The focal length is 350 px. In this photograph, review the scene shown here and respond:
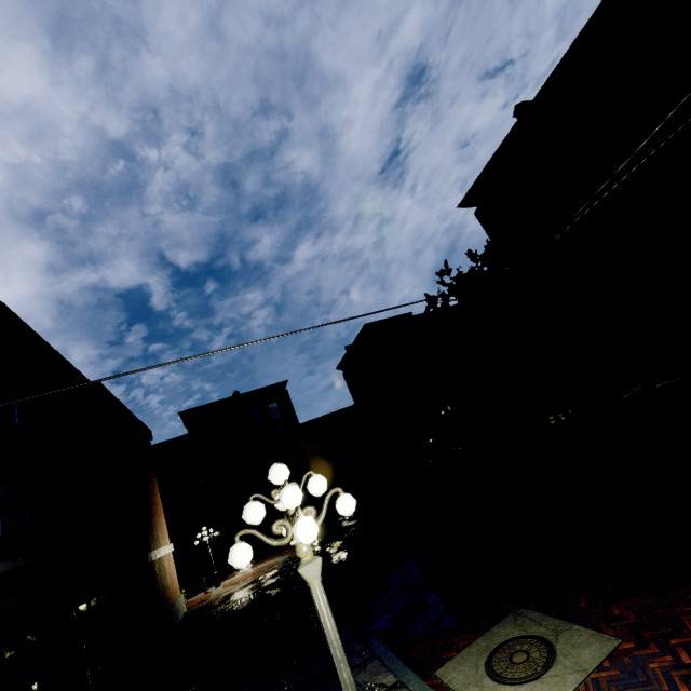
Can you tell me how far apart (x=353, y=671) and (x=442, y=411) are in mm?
20836

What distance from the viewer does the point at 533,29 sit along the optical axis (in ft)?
227

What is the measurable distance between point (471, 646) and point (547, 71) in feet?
323

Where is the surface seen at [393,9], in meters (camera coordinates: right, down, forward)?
(11.08, -77.57, 79.69)

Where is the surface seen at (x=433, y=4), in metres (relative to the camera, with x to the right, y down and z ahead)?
(19.31, -74.75, 75.81)

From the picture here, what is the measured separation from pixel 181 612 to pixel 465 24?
10690 cm

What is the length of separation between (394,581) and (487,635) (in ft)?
16.3

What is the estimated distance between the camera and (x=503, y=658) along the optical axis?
534 centimetres

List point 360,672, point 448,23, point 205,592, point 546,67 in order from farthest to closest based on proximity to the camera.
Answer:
point 448,23
point 546,67
point 205,592
point 360,672

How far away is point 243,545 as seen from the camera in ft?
12.0

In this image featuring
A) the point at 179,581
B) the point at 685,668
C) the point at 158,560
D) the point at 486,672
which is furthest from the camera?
the point at 179,581

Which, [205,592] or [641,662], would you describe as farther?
[205,592]

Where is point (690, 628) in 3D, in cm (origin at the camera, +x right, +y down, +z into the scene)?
(445, 365, 445)

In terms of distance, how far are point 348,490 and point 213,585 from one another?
15.5 meters

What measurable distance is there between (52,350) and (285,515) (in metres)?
9.73

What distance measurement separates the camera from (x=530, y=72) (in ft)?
240

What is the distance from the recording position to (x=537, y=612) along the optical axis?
6.07 meters

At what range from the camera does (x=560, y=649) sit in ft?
16.5

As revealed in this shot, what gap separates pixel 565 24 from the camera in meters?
65.9

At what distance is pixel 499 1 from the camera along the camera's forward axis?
69938mm

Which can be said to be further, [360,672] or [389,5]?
[389,5]

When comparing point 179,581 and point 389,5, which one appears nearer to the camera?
point 179,581

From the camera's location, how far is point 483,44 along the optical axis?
247 ft
